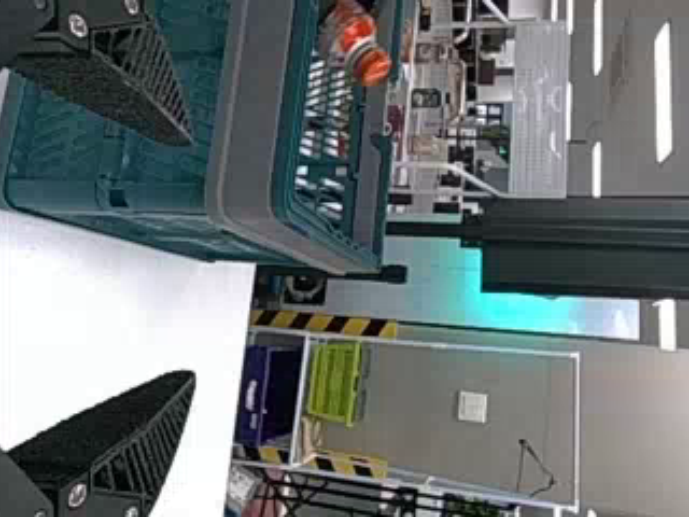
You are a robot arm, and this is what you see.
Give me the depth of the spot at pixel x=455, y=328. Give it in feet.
7.2 feet.
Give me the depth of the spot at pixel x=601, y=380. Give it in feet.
6.4 feet.
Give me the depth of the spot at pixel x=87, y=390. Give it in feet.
1.5 feet.
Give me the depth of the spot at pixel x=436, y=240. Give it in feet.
7.6 feet.
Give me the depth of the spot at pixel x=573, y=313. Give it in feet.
6.8 feet.
